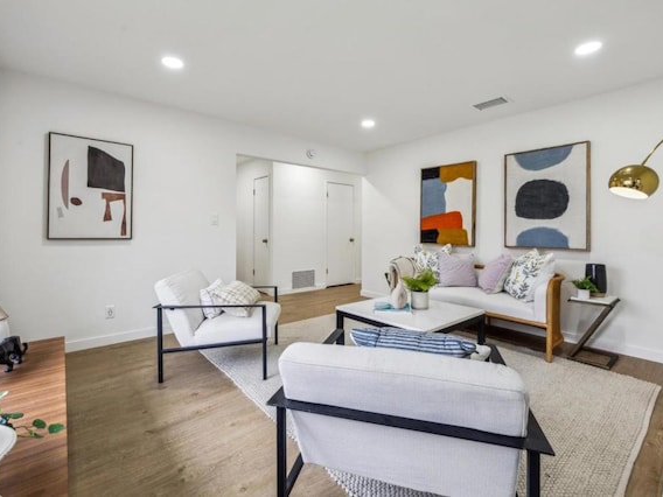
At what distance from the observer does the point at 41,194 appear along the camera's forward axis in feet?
9.52

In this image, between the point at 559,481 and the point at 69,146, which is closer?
the point at 559,481

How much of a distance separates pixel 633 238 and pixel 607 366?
120 centimetres

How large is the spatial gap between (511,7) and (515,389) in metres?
2.19

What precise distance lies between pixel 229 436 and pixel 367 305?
159 cm

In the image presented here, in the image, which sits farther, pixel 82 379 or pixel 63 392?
pixel 82 379

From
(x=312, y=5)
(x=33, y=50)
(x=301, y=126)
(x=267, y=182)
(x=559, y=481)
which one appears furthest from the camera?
(x=267, y=182)

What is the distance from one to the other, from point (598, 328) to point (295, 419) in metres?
3.36

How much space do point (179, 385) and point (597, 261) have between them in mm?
3910

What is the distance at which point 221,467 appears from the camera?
1628 millimetres

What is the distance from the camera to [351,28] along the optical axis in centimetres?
220

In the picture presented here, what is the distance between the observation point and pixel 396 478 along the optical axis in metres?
1.15

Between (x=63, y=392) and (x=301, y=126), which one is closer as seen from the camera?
(x=63, y=392)

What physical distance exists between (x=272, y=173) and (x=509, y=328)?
435cm

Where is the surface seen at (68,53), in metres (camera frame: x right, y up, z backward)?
(-1.99, 1.48, -2.49)

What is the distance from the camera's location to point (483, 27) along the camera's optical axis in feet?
7.16

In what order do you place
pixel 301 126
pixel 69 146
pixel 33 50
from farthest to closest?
pixel 301 126 → pixel 69 146 → pixel 33 50

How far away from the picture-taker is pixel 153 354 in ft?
9.89

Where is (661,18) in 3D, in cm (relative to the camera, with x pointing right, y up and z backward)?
(205, 144, -208)

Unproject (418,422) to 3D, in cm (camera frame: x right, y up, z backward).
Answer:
(26, -53, -100)

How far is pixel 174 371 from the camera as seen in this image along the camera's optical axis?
266cm

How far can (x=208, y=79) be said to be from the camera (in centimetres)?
293

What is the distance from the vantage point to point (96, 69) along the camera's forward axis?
274cm
